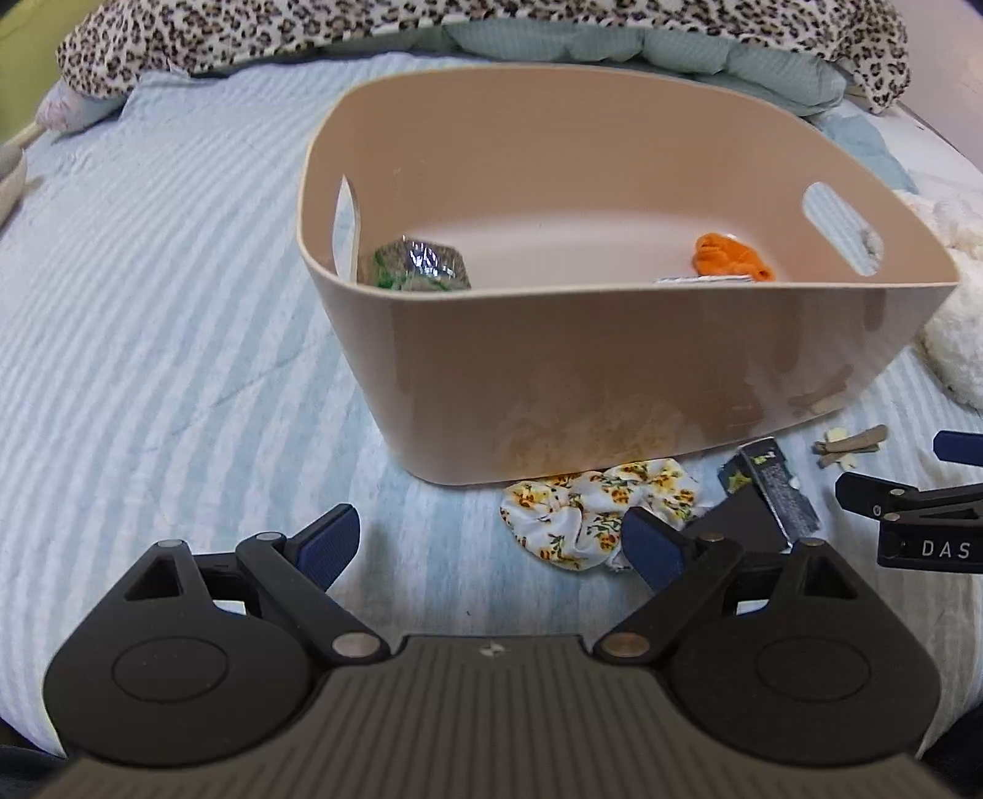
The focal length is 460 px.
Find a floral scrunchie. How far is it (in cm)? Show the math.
Pixel: (589, 514)
Endpoints: (593, 471), (610, 567)
Size in pixels = sqrt((610 - 593)**2 + (567 - 471)**2) = 97 px
True size ~ 3.9 cm
Depth = focal length * true size / size in pixels = 460 * 3.9 / 97 = 18.5 cm
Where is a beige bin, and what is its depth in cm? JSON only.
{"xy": [615, 381], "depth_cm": 12.7}
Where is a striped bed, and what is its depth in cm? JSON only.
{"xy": [153, 308], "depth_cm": 23.9}
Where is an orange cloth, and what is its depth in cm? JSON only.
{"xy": [728, 255], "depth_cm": 26.8}
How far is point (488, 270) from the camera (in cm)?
27.1
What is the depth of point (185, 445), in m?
0.191
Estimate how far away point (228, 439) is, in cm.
19.5
